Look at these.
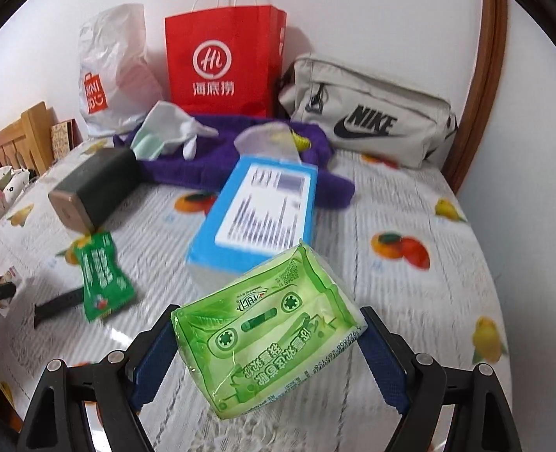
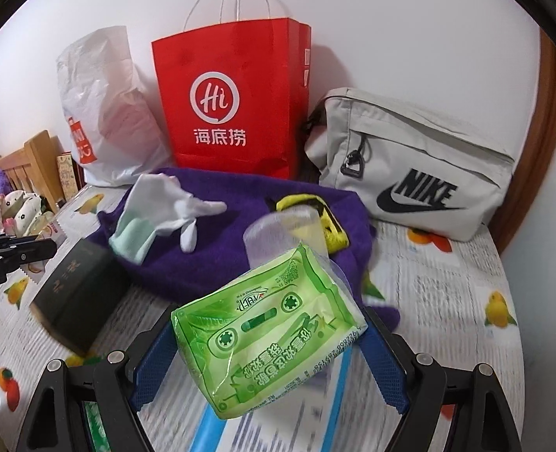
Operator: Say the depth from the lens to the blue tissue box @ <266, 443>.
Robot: 4.0in
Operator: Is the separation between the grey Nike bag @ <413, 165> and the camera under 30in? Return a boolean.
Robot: true
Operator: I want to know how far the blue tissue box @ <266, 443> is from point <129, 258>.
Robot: 10.0in
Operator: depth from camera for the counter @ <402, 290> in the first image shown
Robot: 8.7in
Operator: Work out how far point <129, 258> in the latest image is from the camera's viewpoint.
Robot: 10.1in
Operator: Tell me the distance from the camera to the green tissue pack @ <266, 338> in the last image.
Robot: 3.5in
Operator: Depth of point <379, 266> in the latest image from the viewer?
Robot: 11.1in
